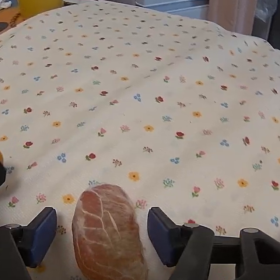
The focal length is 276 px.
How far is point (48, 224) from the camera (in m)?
0.125
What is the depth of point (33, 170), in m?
0.198
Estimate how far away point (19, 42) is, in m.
0.326
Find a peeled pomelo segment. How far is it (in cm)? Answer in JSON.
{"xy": [108, 236], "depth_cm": 12.0}
